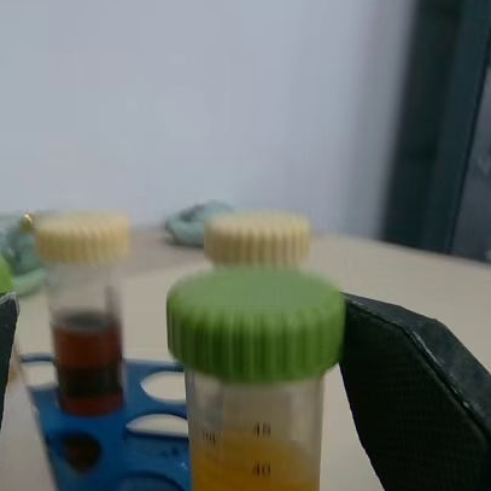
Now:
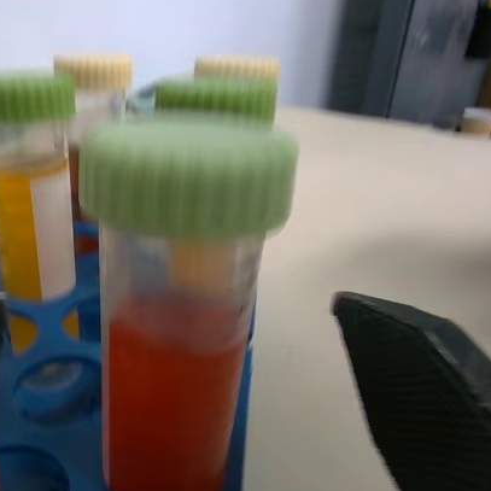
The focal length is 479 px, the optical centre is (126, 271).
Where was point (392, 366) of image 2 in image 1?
on the gripper
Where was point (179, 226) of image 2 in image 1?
moved
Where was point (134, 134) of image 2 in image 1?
moved
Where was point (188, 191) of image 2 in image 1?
moved
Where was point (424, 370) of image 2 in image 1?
on the gripper
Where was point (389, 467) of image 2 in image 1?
on the gripper
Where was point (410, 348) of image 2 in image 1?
on the gripper
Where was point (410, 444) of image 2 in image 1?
on the gripper
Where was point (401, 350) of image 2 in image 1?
on the gripper
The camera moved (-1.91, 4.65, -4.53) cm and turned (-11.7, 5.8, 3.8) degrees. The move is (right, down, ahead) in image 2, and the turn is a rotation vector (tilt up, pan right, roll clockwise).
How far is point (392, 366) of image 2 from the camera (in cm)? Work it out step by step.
In image 1: it moves with the camera, so can't triangulate
Depth by eye: about 7.8 cm
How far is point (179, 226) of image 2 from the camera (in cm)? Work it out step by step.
In image 1: it moved, so can't triangulate
Depth by eye: about 6.5 cm
